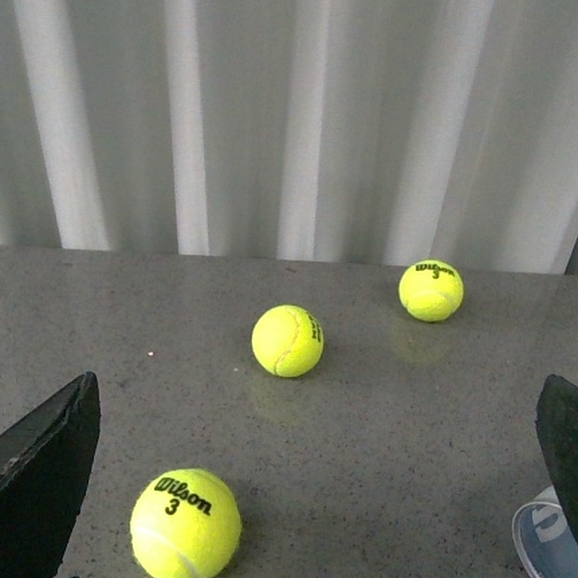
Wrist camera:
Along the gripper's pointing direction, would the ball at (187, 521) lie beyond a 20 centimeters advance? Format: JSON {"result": false}
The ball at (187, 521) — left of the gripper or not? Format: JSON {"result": true}
